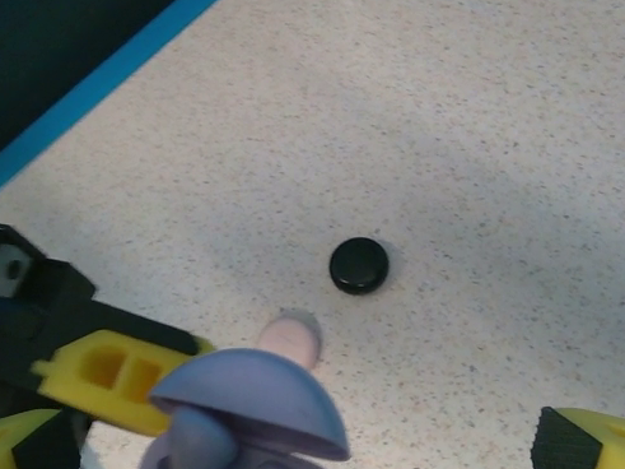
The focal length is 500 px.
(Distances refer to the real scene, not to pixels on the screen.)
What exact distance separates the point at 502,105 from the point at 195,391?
0.436m

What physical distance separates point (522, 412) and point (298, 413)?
0.958ft

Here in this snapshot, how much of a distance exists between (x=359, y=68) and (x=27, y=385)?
0.468 m

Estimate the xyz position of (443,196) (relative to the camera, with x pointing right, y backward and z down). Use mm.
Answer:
(112, -431, -32)

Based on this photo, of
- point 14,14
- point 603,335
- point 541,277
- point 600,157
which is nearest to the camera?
point 603,335

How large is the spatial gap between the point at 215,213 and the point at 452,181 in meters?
0.222

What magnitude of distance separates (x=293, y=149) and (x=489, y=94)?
0.627 feet

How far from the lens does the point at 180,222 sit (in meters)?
0.490

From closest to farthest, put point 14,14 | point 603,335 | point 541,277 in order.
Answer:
1. point 603,335
2. point 541,277
3. point 14,14

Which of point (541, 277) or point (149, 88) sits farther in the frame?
point (149, 88)

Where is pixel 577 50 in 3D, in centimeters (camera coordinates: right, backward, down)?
(24.5, -47.1, -17.0)

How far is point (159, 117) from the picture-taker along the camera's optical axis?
0.572 meters

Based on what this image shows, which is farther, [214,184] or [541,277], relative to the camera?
[214,184]

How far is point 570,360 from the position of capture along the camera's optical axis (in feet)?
1.135

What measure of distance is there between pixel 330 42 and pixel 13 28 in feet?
1.224

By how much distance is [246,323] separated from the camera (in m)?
0.420

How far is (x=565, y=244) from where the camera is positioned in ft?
1.267

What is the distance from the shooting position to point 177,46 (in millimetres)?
628

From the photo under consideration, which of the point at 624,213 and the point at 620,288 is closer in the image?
the point at 620,288

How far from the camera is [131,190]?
0.528 m

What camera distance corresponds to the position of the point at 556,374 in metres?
0.344

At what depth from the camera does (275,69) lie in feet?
1.840

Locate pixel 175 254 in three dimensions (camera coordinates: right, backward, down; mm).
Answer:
(-132, -473, 19)
